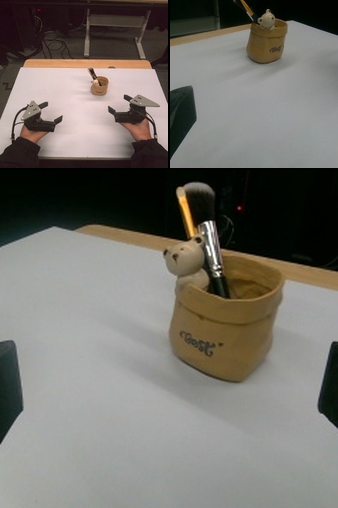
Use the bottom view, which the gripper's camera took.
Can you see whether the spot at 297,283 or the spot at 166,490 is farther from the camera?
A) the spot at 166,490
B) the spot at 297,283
B) the spot at 297,283
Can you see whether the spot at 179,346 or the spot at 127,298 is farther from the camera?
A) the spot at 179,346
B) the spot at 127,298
B) the spot at 127,298
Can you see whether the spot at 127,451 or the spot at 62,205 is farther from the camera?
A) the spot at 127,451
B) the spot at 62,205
B) the spot at 62,205
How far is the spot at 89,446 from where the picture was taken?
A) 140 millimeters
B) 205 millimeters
B) 205 millimeters
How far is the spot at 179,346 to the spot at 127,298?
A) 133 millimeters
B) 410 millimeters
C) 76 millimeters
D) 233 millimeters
A) 133 millimeters
